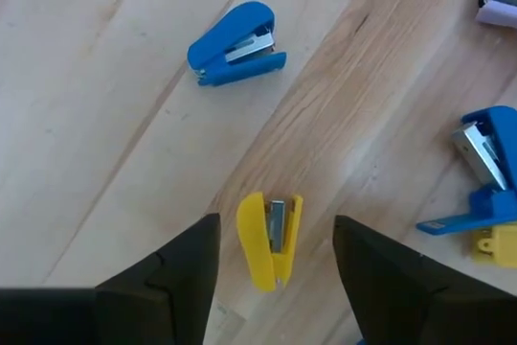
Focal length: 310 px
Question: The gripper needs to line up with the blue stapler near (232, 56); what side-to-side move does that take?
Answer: 1.7 centimetres left, roughly.

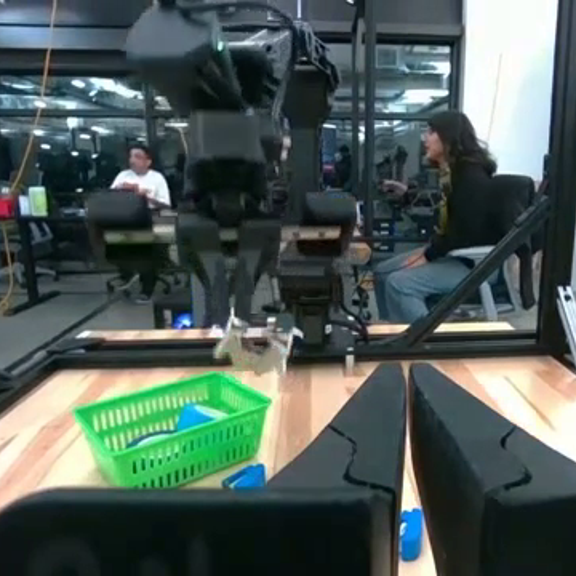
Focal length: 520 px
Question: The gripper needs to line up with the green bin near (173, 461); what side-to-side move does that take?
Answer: 17.1 centimetres left, roughly.

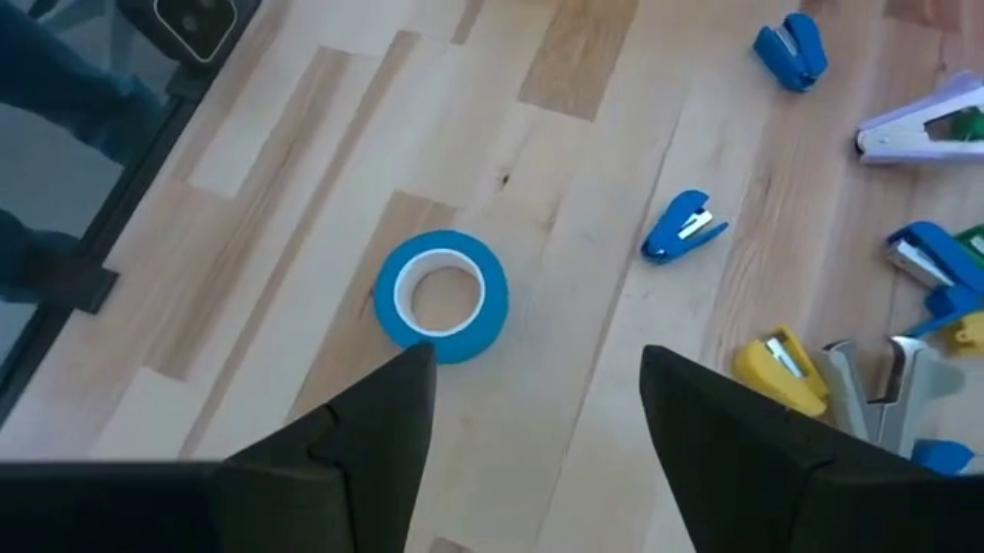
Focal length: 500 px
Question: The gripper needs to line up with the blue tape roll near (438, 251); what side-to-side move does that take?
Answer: 3.7 centimetres left, roughly.

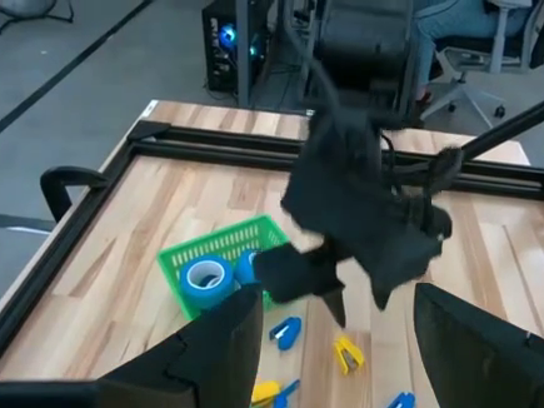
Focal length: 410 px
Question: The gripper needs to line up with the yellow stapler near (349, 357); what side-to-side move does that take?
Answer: 4.0 centimetres right, roughly.

